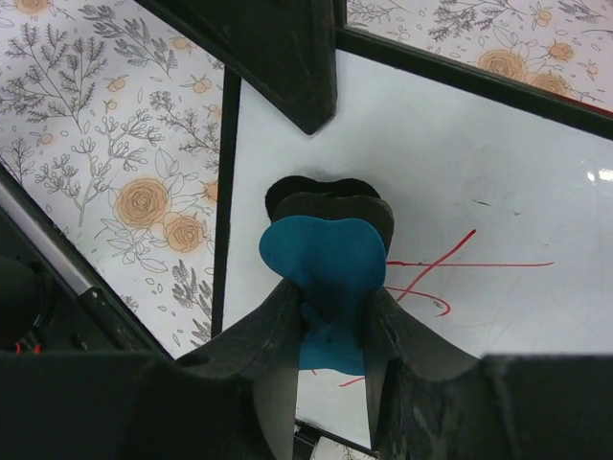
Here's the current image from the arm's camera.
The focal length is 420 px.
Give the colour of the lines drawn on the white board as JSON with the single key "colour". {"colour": "red"}
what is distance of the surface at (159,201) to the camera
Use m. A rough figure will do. 0.31 m
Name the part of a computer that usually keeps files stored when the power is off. The hard drive or SSD
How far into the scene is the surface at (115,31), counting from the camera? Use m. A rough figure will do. 0.36 m
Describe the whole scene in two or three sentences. Dark gripper fingers reach in from the bottom of the view around a blue object with a darker, wavy-edged part behind it. It is over a white board with dark edges that has red lines drawn on it. Around the board is a pale surface with a pattern of orange flowers and grey leafy sprigs.
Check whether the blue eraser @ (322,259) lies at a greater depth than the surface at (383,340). Yes
